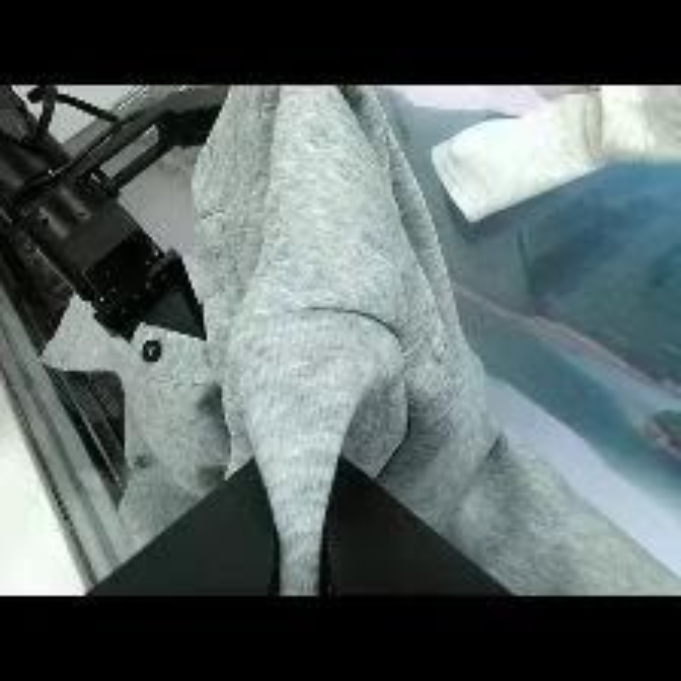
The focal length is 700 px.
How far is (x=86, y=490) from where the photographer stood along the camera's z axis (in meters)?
0.57

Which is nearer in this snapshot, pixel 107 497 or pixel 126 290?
pixel 126 290

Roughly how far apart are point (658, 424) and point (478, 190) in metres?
0.26

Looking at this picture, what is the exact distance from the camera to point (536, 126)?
64.5 cm

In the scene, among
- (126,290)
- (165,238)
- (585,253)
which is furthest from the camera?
(165,238)

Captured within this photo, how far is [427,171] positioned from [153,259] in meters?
0.36

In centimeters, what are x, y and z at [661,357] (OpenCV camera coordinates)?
(25.0, -1.4, 47.8)

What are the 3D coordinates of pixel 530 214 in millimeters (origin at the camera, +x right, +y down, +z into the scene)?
(200, -140, 596)

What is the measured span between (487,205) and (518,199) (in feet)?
0.08

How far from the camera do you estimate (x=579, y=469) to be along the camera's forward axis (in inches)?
17.72

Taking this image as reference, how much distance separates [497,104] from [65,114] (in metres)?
0.67

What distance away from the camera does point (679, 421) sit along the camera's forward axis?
0.44 metres

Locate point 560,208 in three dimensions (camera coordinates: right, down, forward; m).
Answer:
(0.226, -0.145, 0.594)

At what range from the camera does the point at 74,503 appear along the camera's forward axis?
0.57 metres

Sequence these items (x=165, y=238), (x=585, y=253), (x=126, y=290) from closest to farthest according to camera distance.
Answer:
(x=126, y=290) < (x=585, y=253) < (x=165, y=238)

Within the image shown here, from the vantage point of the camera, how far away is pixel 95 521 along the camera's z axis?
55.0 cm

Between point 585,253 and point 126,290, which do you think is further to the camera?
point 585,253

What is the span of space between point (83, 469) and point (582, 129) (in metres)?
0.53

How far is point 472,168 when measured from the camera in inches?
24.54

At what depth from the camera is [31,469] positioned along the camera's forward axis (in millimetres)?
615

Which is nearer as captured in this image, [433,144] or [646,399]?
[646,399]

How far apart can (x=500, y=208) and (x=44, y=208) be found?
1.236ft

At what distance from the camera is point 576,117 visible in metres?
0.64
